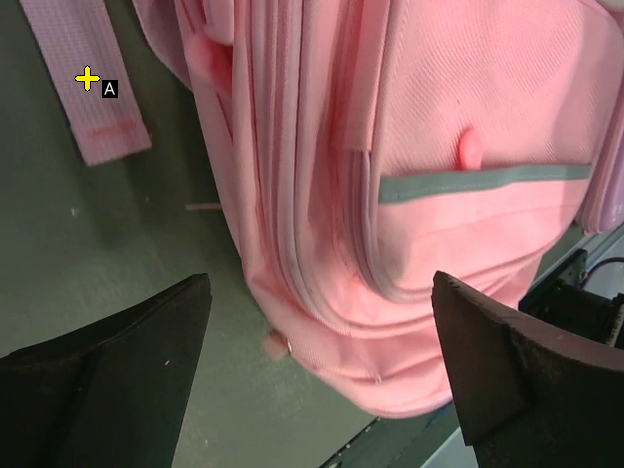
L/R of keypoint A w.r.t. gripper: Left
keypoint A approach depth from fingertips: 52 mm
